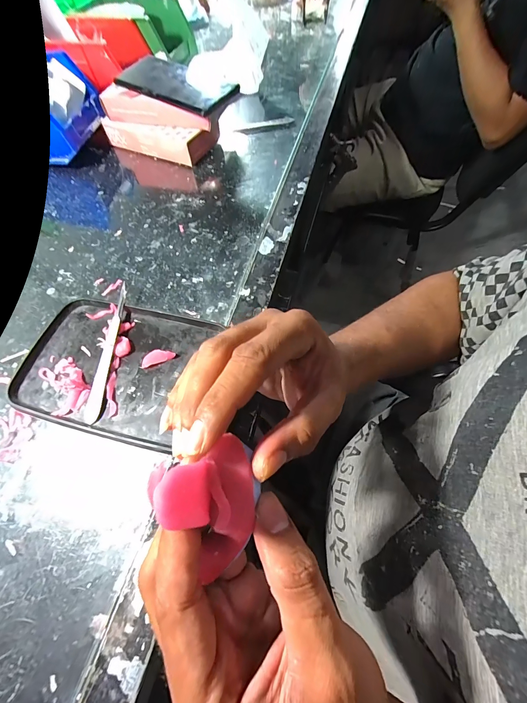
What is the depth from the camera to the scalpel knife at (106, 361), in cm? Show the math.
Opposite edges: (125, 282), (89, 425)
True size across the view ≈ 13.6 cm
Size in the image = √((125 − 89)² + (425 − 282)²) = 147 px
Focal length ≈ 290 px
Distance from the camera = focal length × true size ÷ size in the image = 290 × 13.6 ÷ 147 = 26.8 cm
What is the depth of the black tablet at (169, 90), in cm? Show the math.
Opposite edges: (127, 67), (228, 102)
True size across the view ≈ 13.8 cm
Size in the image = √((228 − 127)² + (102 − 67)²) = 107 px
Distance from the camera = focal length × true size ÷ size in the image = 290 × 13.8 ÷ 107 = 37.4 cm
